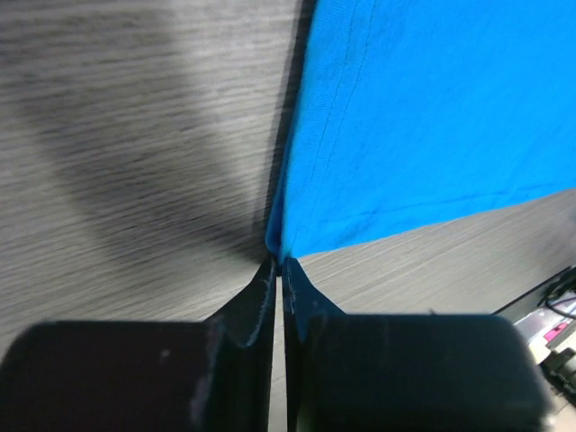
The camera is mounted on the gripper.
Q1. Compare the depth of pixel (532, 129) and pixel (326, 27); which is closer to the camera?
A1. pixel (326, 27)

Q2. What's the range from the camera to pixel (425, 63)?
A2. ~12.2 cm

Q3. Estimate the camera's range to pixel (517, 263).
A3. ~37.6 cm

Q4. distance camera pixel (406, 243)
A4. ~20.8 cm

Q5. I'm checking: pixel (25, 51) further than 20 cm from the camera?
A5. no

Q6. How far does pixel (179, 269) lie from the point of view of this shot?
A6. ~12.8 cm

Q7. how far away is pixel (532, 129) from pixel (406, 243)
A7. ~9.2 cm

